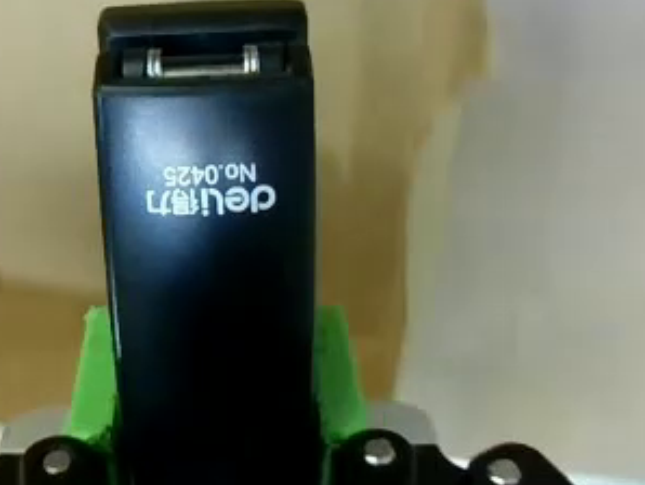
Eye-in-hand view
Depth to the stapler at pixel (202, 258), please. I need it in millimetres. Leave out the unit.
101

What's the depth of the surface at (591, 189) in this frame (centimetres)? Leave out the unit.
24.1

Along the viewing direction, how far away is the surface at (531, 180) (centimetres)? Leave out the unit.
24.1

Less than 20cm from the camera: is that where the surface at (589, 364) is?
no

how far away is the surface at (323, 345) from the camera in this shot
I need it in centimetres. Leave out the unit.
13.1

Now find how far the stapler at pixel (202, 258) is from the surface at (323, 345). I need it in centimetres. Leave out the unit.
3.7

